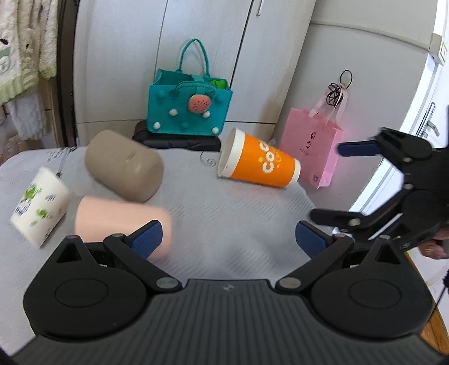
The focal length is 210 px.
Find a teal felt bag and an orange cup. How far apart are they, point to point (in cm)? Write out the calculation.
Teal felt bag: pixel (189, 108), depth ≈ 66.7 cm
Orange cup: pixel (259, 163), depth ≈ 33.7 cm
Gap in the image plane ≈ 26.7 cm
Depth gap = 66.7 - 33.7 = 33.0 cm
Straight-line distance = sqrt(gap in the image plane^2 + depth gap^2) = sqrt(26.7^2 + 33.0^2) = 42.4 cm
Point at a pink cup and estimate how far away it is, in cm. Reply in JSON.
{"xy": [121, 225], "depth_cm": 18.2}
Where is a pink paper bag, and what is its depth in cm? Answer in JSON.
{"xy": [311, 149], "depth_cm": 82.3}
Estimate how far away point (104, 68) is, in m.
0.636
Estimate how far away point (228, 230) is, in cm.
27.9
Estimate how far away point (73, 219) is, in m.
0.163
